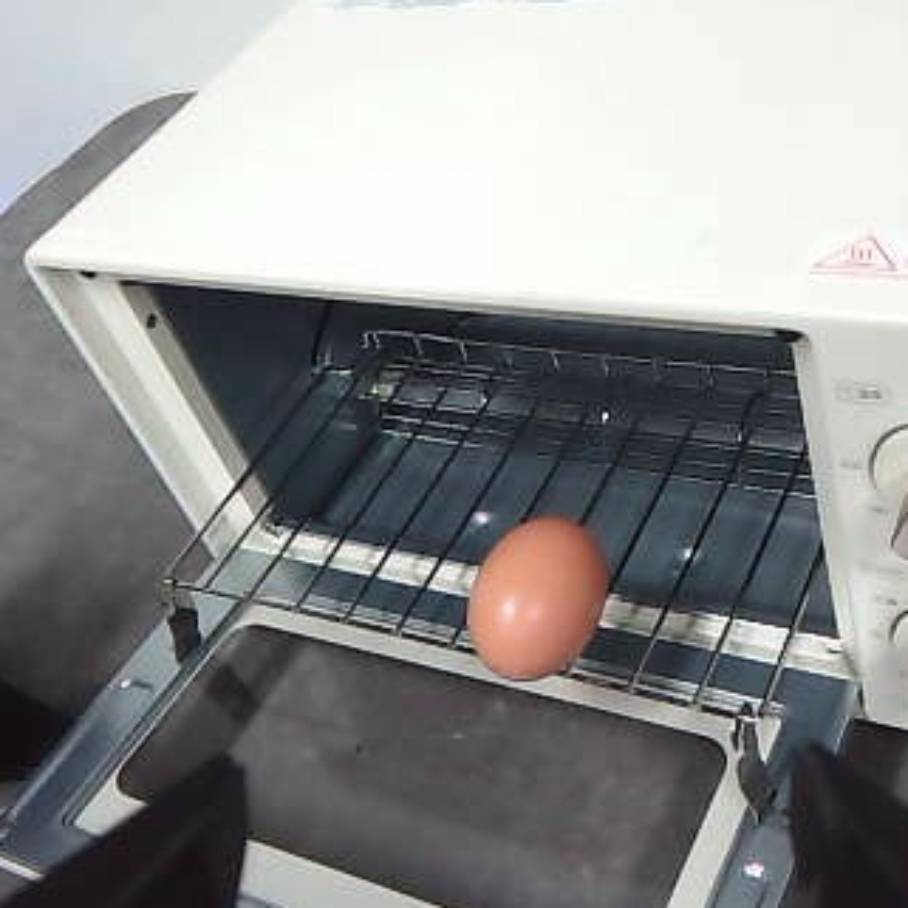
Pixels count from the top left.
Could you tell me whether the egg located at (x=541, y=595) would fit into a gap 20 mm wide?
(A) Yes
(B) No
B
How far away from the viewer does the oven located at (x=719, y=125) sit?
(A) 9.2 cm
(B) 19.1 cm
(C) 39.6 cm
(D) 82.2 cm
C
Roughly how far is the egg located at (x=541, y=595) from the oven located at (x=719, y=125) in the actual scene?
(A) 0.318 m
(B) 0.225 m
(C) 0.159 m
C
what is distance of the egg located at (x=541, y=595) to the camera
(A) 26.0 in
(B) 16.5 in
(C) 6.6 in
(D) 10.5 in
B
